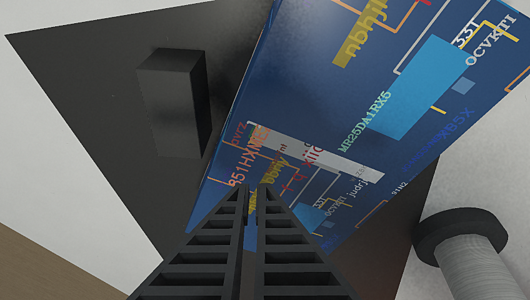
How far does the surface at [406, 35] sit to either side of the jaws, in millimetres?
70 millimetres to the right
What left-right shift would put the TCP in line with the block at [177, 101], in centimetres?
5.4 centimetres to the left
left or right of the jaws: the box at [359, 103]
right
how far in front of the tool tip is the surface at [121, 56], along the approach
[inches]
4.5 inches
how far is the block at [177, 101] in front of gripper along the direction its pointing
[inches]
2.8 inches
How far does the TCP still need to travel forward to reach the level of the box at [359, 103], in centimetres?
4.4 centimetres
